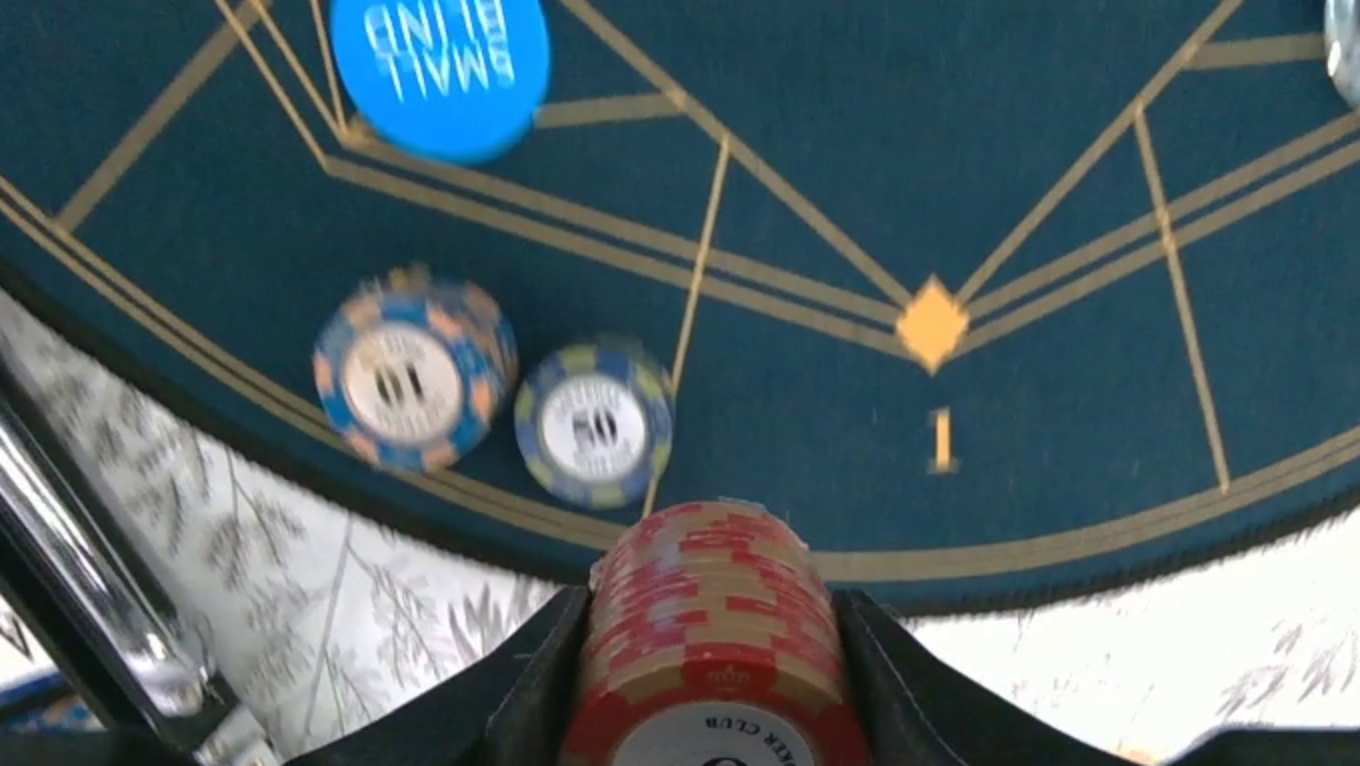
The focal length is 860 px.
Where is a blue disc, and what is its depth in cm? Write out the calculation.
Position in the image: (445, 61)
Endpoints: (343, 82), (547, 82)
Size in pixels = 547 − 343 = 204 px
Real size ≈ 4.8 cm
Distance from the camera = focal length × real size / size in pixels = 860 × 4.8 / 204 = 20.2 cm
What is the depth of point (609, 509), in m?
0.248
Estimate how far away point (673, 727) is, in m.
0.107
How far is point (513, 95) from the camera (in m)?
0.203
